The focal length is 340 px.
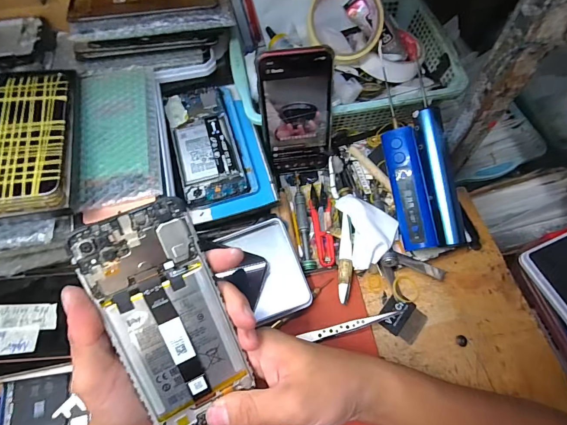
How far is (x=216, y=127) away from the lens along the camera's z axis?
1.327 ft

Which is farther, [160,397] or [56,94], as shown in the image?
[56,94]

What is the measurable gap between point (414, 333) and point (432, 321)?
0.079 feet

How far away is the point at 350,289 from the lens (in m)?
0.359

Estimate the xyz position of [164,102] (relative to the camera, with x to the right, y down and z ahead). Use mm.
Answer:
(-143, -134, 421)

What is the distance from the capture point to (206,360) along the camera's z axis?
0.243 metres

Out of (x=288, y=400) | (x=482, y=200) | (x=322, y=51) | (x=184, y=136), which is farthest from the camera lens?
(x=482, y=200)

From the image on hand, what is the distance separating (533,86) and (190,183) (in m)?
0.607

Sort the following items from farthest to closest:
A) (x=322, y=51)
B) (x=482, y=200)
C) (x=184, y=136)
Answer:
(x=482, y=200) > (x=184, y=136) > (x=322, y=51)

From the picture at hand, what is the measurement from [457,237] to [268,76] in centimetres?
25.8

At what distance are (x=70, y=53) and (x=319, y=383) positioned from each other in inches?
17.46

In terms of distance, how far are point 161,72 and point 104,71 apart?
0.205 feet

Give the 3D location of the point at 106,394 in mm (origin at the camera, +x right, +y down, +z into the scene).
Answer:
(-113, 116, 222)

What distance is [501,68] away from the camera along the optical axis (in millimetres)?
280

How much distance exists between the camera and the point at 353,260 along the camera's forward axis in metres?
0.358

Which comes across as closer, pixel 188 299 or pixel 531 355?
pixel 188 299

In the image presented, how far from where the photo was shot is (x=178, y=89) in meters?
0.427

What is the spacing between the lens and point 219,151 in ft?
1.285

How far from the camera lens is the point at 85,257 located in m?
0.213

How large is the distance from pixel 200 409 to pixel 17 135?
0.987 feet

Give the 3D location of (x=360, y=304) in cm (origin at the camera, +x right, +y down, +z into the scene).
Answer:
(8.2, 9.7, 36.0)

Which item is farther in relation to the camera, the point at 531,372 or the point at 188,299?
the point at 531,372

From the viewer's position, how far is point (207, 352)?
0.242 m
